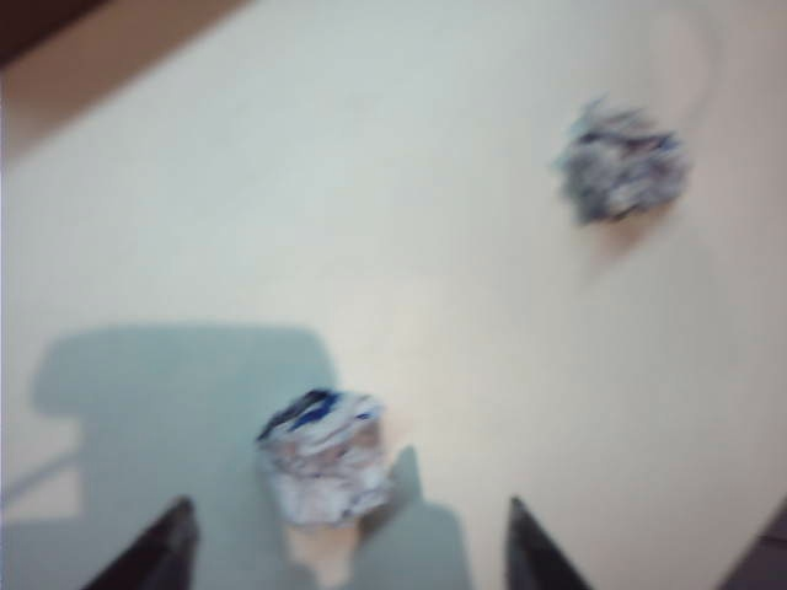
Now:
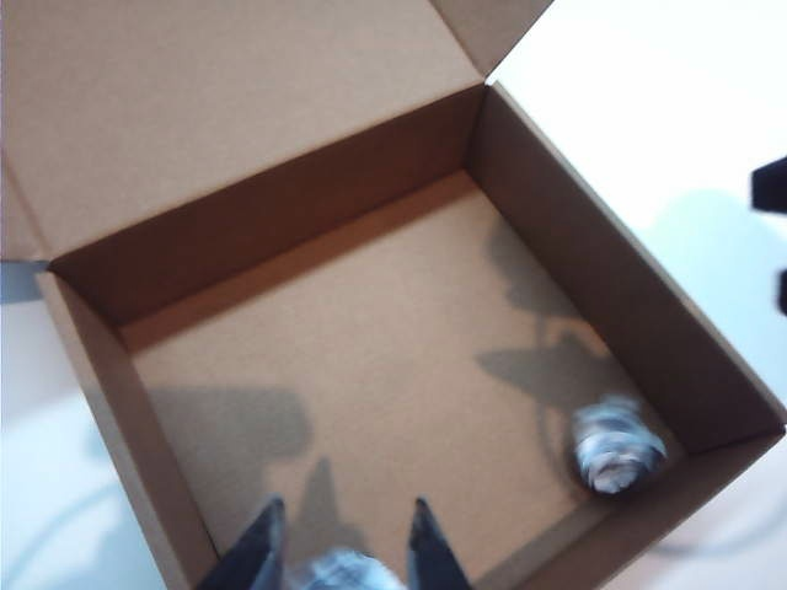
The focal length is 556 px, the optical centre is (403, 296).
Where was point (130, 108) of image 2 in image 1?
out of view
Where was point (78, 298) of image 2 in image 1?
out of view
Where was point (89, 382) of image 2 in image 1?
out of view
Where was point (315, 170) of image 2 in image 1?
out of view
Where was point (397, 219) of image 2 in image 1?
out of view
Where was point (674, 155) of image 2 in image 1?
out of view
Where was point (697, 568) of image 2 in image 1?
out of view
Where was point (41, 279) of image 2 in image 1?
out of view
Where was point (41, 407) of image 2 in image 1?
out of view
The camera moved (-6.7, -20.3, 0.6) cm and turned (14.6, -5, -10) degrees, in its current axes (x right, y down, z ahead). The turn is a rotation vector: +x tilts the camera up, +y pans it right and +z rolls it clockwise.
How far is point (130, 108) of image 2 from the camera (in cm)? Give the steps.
In image 1: out of view, so can't triangulate
Depth ≈ 22.7 cm
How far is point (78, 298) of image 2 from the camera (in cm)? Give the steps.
In image 1: out of view, so can't triangulate
Depth ≈ 21.9 cm
